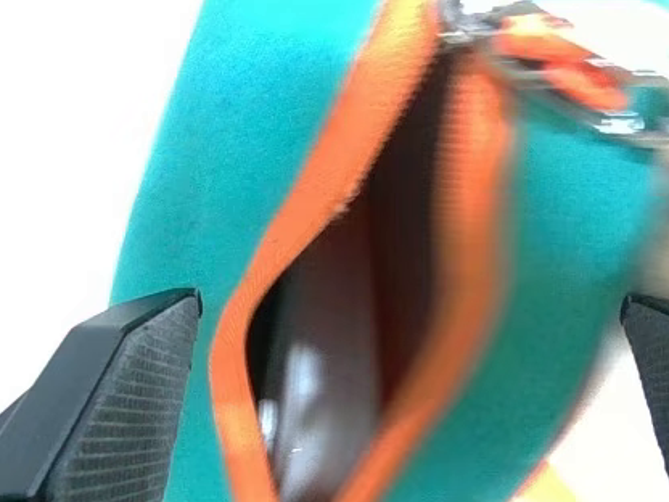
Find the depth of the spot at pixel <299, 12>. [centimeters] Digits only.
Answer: 9.4
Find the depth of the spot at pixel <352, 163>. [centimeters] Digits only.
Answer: 9.4
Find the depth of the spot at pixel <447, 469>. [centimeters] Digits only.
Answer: 11.0
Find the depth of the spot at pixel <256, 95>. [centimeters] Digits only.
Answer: 9.7
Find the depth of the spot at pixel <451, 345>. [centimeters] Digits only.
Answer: 10.2
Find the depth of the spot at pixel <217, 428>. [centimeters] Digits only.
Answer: 11.6
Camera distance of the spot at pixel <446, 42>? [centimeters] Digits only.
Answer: 8.9
